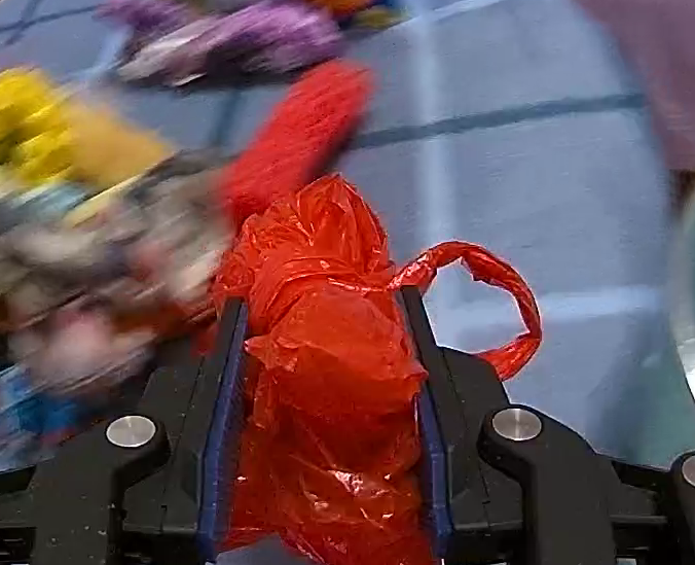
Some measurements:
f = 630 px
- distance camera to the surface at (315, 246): 12.5cm.
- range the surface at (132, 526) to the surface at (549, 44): 30.3cm.
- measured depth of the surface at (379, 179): 26.9cm.
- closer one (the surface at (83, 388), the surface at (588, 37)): The surface at (83, 388).
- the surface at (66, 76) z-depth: 38.4cm.
